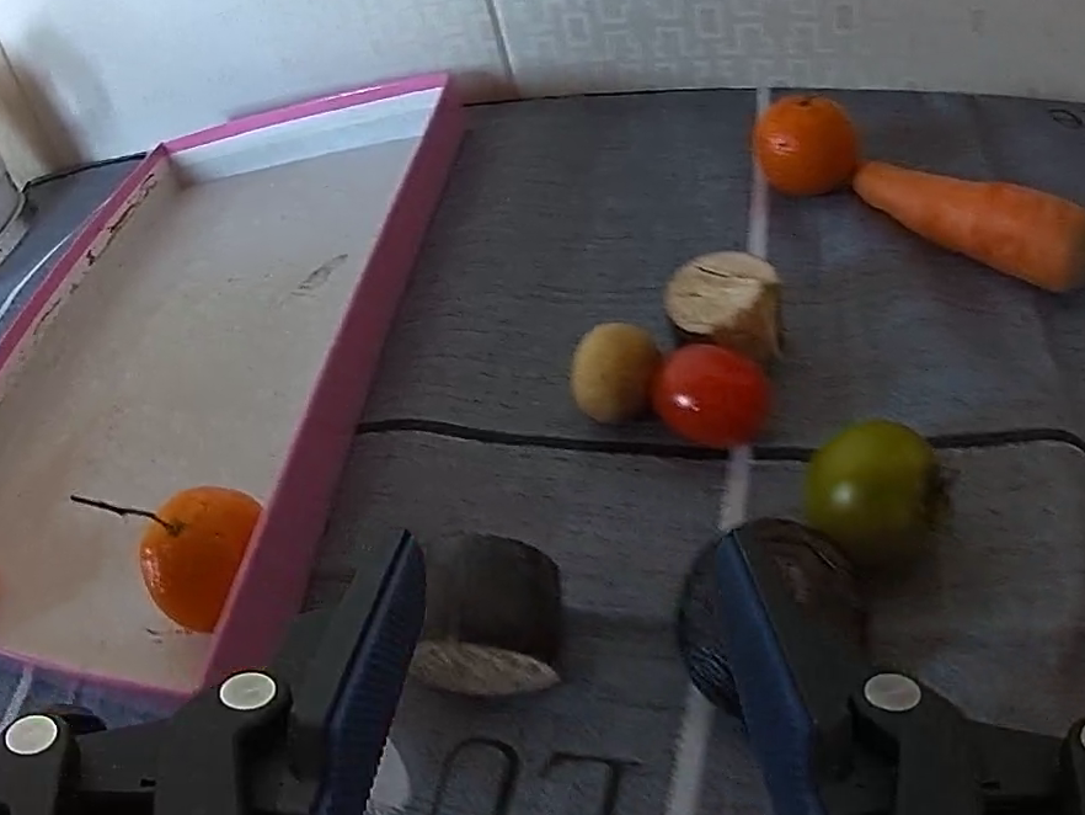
Which direction should the green tomato at (875, 481) be nudged, left or right, to bring it sideways toward the carrot at (1038, 236) in the picture?
A) right
B) left
A)
Reading the image from right to left, which do you come to first, the red tomato at (710, 393) or the carrot at (1038, 236)?
A) the carrot
B) the red tomato
A)
If this photo were rotated 90 degrees counterclockwise, would the green tomato at (875, 481) end up above or below the red tomato at (710, 393)?
A) above
B) below
A)
